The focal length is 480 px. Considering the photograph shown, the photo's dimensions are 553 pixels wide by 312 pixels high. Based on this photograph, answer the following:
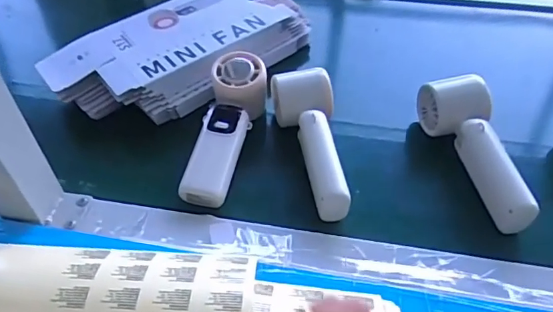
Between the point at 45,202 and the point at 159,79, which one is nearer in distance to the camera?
the point at 45,202

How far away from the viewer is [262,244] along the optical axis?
0.406 metres

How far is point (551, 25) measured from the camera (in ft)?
5.727

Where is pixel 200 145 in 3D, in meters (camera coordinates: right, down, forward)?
(-0.072, -0.010, 0.457)

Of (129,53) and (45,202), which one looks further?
(129,53)

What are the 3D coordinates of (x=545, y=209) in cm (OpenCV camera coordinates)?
(28.9, 5.7, 52.0)

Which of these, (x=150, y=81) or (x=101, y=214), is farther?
(x=150, y=81)

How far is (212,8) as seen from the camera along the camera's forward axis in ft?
1.863

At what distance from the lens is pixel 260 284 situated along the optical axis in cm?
36.3

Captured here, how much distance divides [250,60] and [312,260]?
0.710 ft

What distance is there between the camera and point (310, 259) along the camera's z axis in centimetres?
39.4

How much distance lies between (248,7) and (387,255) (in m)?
0.331

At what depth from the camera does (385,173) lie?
0.473m

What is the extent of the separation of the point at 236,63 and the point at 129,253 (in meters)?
0.219

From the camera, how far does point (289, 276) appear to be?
37.5 centimetres

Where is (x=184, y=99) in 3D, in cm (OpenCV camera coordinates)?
(-9.9, -6.0, 51.5)

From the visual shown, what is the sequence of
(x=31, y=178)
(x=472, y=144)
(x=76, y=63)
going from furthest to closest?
(x=76, y=63) > (x=472, y=144) > (x=31, y=178)

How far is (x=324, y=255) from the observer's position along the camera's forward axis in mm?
399

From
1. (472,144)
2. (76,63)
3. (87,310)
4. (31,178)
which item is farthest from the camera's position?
(76,63)

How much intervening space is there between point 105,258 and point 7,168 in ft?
0.341

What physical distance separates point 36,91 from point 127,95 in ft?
0.594

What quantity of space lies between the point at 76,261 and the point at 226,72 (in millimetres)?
230

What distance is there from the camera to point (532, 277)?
15.63 inches
